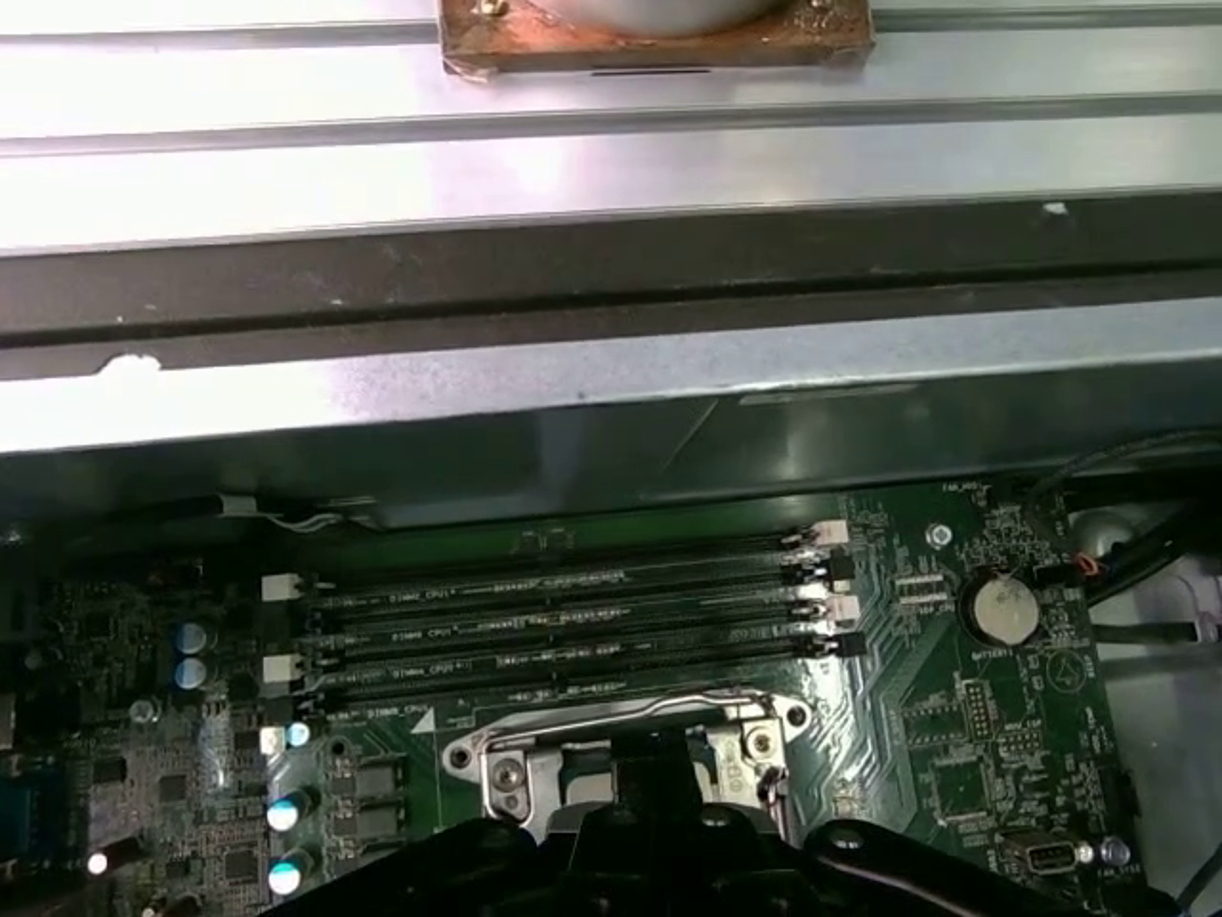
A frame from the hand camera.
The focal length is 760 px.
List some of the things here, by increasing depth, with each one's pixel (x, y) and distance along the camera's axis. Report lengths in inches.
- silver cylindrical capacitor: [289, 874], 7.4 in
- silver cylindrical capacitor: [123, 853], 7.4 in
- silver cylindrical capacitor: [285, 812], 7.5 in
- green computer motherboard: [304, 700], 7.5 in
- silver cylindrical capacitor: [191, 673], 7.7 in
- silver cylindrical capacitor: [193, 637], 7.7 in
- black cable: [1194, 528], 9.6 in
- black cable: [1148, 633], 9.6 in
- copper block: [518, 37], 10.3 in

